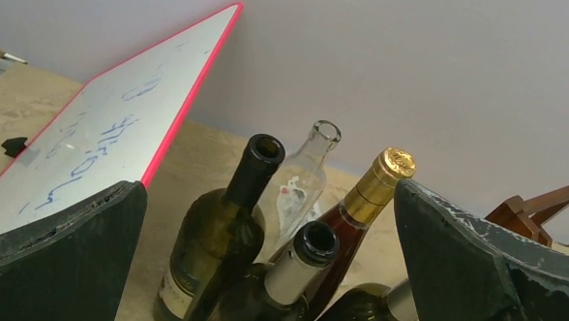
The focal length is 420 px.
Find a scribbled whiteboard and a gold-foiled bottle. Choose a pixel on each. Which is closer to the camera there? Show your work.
Scribbled whiteboard: at (103, 144), depth ≈ 38.5 cm
Gold-foiled bottle: at (350, 217), depth ≈ 33.2 cm
Comparison: 33.2 < 38.5
Answer: gold-foiled bottle
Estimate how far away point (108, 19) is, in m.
0.605
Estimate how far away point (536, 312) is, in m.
0.064
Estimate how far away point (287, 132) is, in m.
0.712
